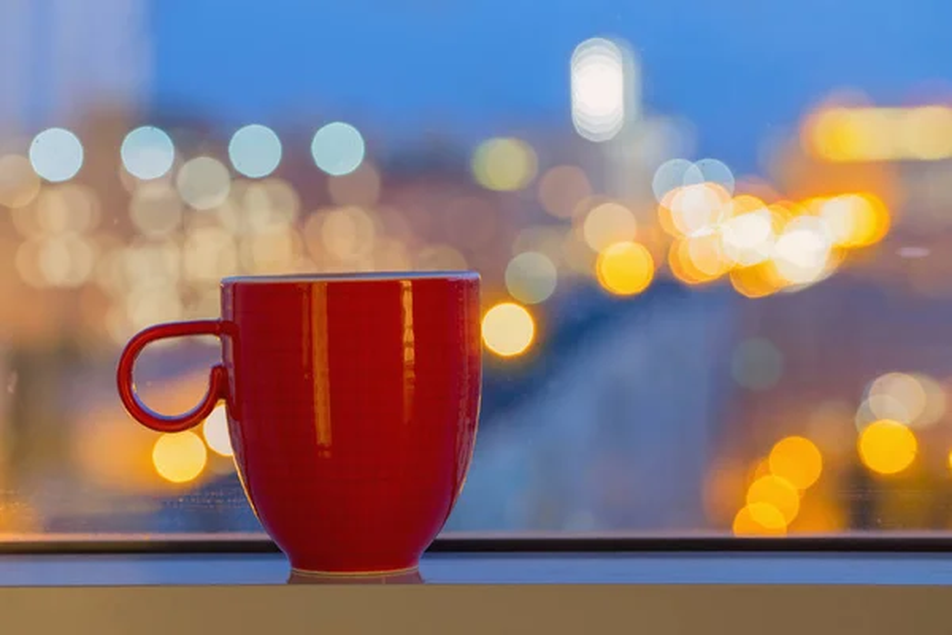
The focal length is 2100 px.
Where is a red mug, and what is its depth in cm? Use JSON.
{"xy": [340, 408], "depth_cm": 69.2}
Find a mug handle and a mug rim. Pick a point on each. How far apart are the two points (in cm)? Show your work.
Mug handle: at (129, 384), depth ≈ 72.5 cm
Mug rim: at (343, 277), depth ≈ 71.5 cm
Offset in the image plane ≈ 8.3 cm
Depth offset = 72.5 − 71.5 = 1.0 cm
Distance = √(offset in the image plane² + depth offset²) = √(8.3² + 1.0²) = 8.4 cm
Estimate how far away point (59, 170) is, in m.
0.858
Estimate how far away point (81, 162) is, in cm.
85.6
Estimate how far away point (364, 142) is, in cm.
85.1
